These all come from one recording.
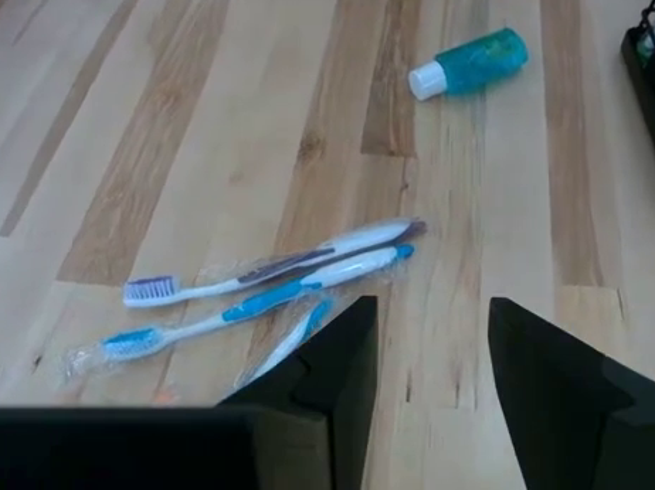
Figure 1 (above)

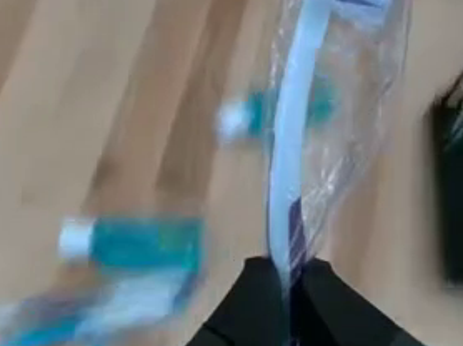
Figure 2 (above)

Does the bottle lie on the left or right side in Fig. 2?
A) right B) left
B)
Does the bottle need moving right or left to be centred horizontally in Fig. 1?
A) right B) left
B)
